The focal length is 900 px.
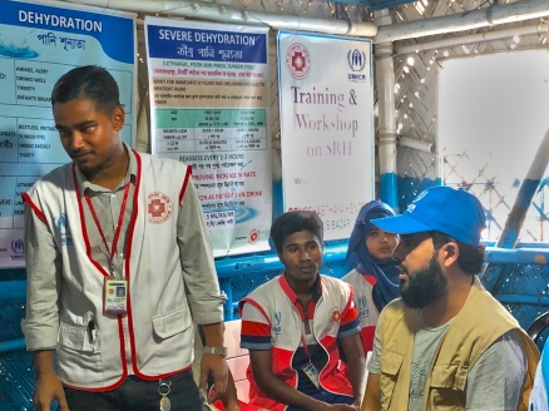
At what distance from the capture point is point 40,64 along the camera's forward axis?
3913 mm

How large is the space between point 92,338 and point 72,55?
1456 mm

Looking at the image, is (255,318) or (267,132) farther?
(267,132)

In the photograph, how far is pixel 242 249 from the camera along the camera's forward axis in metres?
4.74

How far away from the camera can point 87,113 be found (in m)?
3.12

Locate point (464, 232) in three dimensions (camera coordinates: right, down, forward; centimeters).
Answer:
(59, 9, 281)

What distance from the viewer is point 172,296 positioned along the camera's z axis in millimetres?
3243

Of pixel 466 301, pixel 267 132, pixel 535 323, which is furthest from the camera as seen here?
pixel 267 132

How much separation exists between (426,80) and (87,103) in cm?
281

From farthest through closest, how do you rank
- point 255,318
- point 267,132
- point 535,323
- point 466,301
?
point 267,132 → point 255,318 → point 535,323 → point 466,301

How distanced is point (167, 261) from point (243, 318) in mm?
780

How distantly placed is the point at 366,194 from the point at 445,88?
2.51ft

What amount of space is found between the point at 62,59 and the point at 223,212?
1.15m

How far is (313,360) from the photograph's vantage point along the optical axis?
3928 millimetres

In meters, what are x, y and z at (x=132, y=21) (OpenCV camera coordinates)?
(-0.65, -0.83, 4.26)

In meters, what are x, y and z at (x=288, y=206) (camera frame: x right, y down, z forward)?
(0.08, 0.01, 5.01)

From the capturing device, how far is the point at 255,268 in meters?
4.74

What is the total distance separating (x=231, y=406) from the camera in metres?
3.47

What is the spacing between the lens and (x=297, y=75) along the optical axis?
16.6ft

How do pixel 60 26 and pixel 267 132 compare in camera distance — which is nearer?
pixel 60 26

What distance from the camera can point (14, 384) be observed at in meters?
3.89

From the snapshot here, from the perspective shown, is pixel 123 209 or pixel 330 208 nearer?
pixel 123 209

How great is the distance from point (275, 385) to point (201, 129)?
1411 mm
